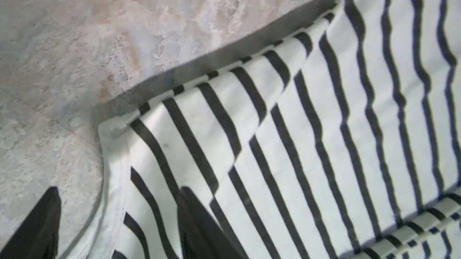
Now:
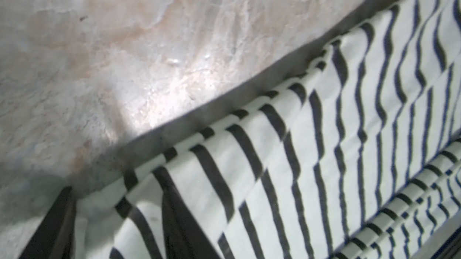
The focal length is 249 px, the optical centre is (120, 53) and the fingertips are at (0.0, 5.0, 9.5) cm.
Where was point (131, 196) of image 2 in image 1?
[144, 118]
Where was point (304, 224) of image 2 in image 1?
[338, 191]
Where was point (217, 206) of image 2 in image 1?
[220, 133]
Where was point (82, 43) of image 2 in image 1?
out of view
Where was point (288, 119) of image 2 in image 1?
[291, 64]
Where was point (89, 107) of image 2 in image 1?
[110, 47]
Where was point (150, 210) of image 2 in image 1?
[163, 137]
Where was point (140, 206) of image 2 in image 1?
[154, 132]
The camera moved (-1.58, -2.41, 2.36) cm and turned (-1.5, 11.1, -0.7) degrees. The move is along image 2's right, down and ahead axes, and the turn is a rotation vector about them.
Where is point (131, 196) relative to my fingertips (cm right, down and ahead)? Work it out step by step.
Same point in image 1: (144, 118)
Lens distortion: small
With the camera's turn undone = (144, 118) rotated by (1.5, -11.1, 0.7) degrees = (95, 111)
Disparity in y = 111 − 196 = -85 px
Pixels from centre = 111 − 53 = 58 px
Depth = (focal length × move down − pixels from centre × move ahead) / disparity = (249 × (-2.41) − 58 × 2.36) / (-85) = (-600.09 − 136.88) / (-85) = -736.97 / (-85) = 8.7 cm
Right of the camera ≈ 0.4 cm
Down from the camera ≈ 4.7 cm
Offset = (right, down, depth) − fingertips = (0.4, 4.7, 8.7) − (0.0, 5.0, 9.5) = (0.4, -0.3, -0.8) cm
Between the fingers? yes
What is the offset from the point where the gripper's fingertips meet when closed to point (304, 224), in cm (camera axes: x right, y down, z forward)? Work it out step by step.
Same point in image 1: (338, 191)
Lens distortion: small
With the camera's turn undone = (338, 191) rotated by (1.5, -11.1, 0.7) degrees = (261, 168)
Disparity in y = 168 − 224 = -56 px
Pixels from centre = 168 − 53 = 115 px
Depth = (focal length × move down − pixels from centre × move ahead) / disparity = (249 × (-2.41) − 115 × 2.36) / (-56) = (-600.09 − 271.4) / (-56) = -871.49 / (-56) = 15.6 cm
Right of the camera ≈ 11.6 cm
Down from the camera ≈ 10.1 cm
Offset = (right, down, depth) − fingertips = (11.6, 10.1, 15.6) − (0.0, 5.0, 9.5) = (11.6, 5.1, 6.1) cm
Between the fingers? no
